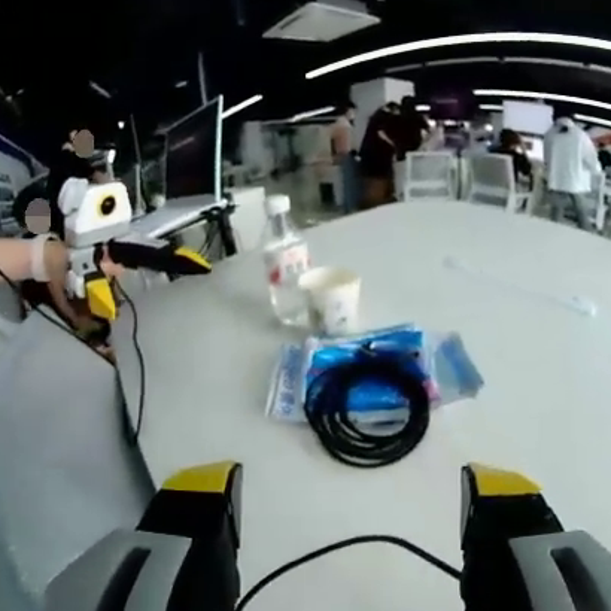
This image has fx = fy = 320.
Operator: If the thin white strip located at (251, 100) were picked up and set down right beside the bottle located at (285, 248), would it have moved mostly toward the camera or away from the camera?
Robot: toward the camera
Operator: With a gradient filter shading the lower part of the frame, which of the monitor located at (191, 167) or the white paper cup located at (334, 294) receives heavier shading?
Robot: the white paper cup
Operator: Starting from the centre of the picture, which direction leads toward the monitor located at (191, 167), right or left?
Robot: left
Operator: If the image is cropped to the columns between its right edge and the monitor located at (191, 167)'s center, is the bottle located at (285, 248)'s center inside the crop?
Robot: yes
Operator: When painting this scene from back to front, would the monitor located at (191, 167) be painted after the thin white strip located at (251, 100)?
Robot: yes
Operator: Picture a shutter sliding up over the image from the bottom. Which gets covered first: the monitor located at (191, 167) or the white paper cup located at (334, 294)?
Robot: the white paper cup
